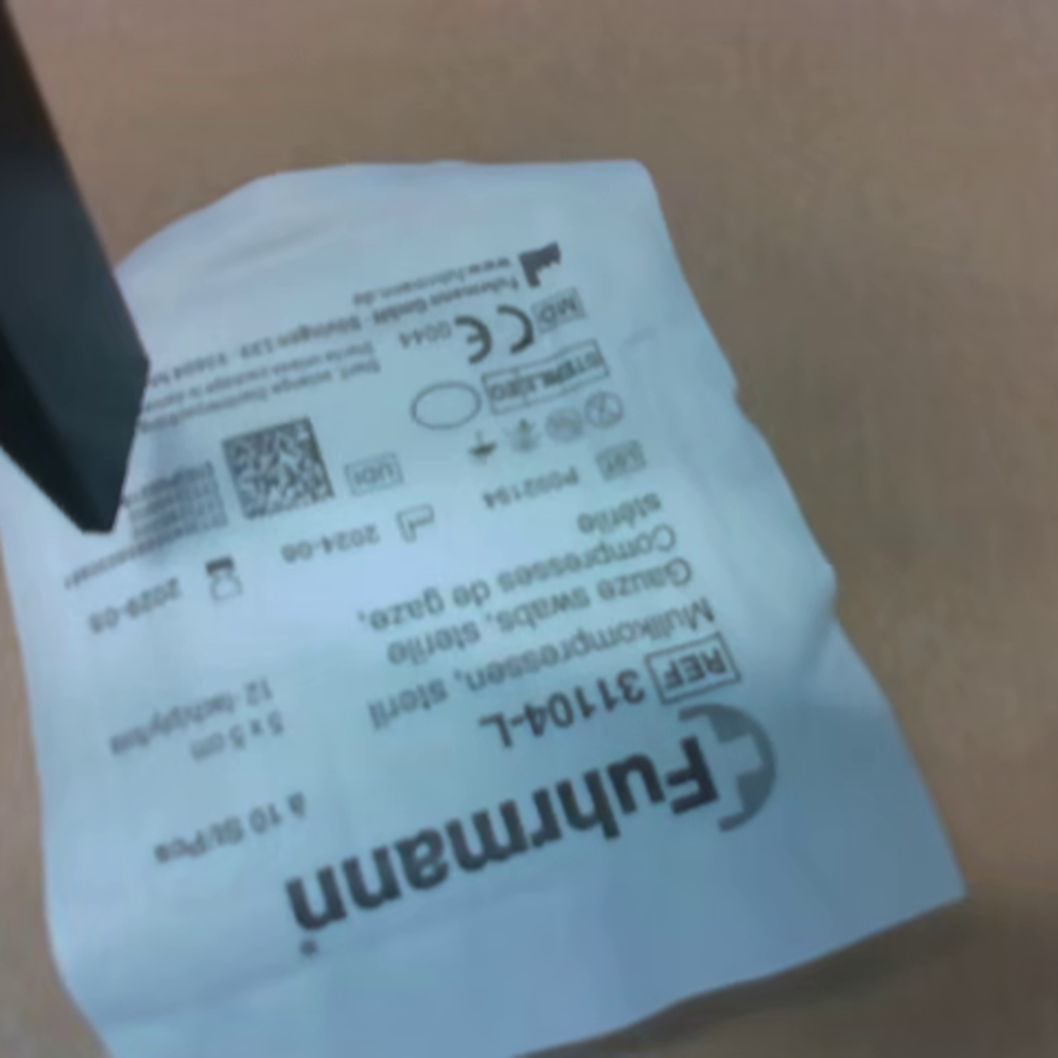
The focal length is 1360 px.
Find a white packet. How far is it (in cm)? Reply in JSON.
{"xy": [466, 732], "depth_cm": 11.4}
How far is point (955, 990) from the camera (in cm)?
13.2
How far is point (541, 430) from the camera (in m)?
0.127
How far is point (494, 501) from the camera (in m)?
0.123
